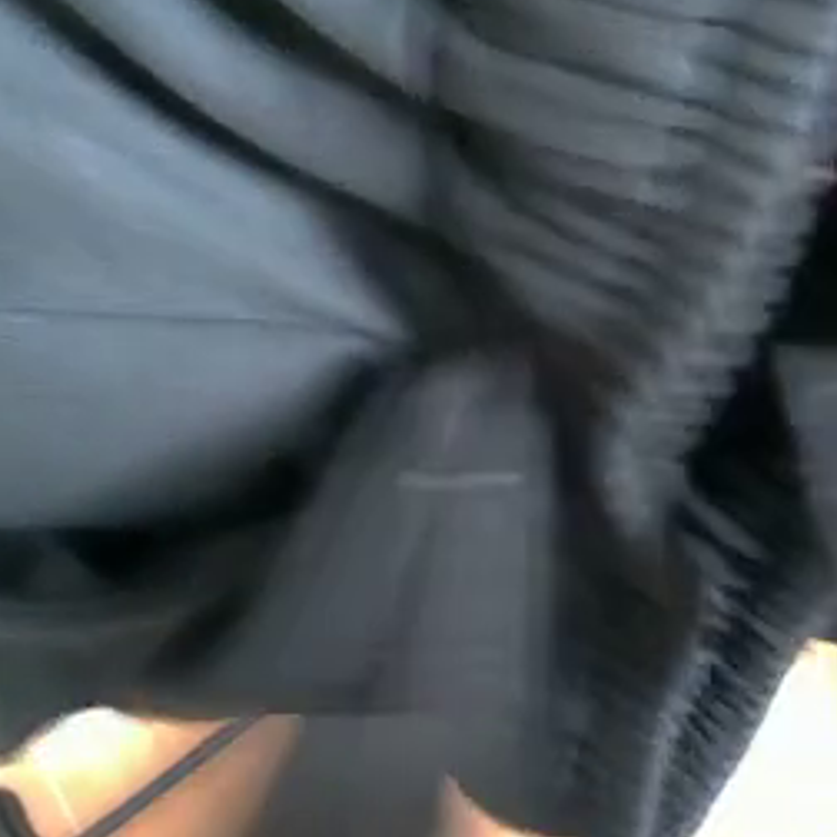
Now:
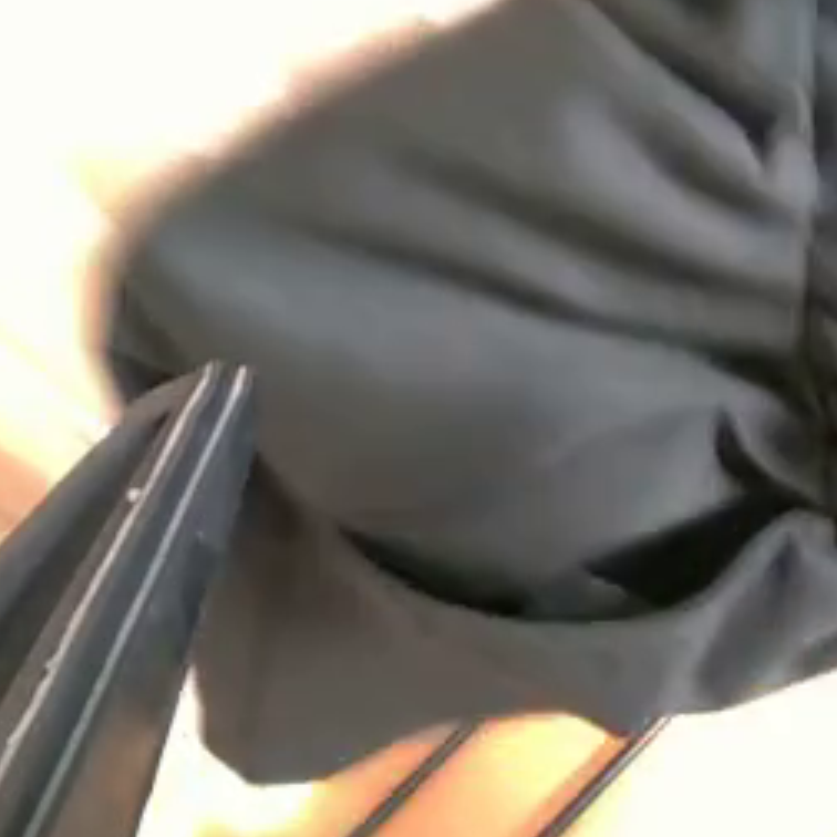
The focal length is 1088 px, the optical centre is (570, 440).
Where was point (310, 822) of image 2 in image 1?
[115, 761]
